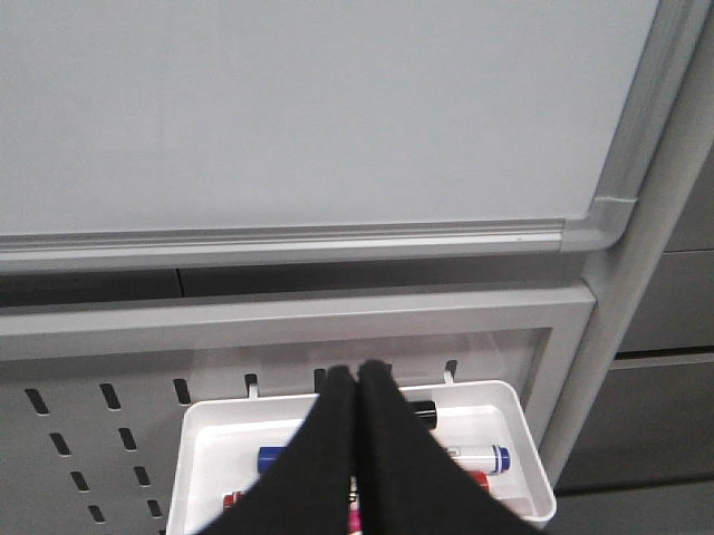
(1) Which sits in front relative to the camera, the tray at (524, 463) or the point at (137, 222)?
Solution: point at (137, 222)
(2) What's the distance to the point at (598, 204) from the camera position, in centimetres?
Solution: 27.8
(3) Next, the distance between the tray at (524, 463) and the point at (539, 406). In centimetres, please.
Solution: 7.0
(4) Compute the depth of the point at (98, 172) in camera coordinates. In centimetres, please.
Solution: 25.4
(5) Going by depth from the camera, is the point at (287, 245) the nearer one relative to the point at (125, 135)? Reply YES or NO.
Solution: NO
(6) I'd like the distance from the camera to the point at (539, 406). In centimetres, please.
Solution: 39.2
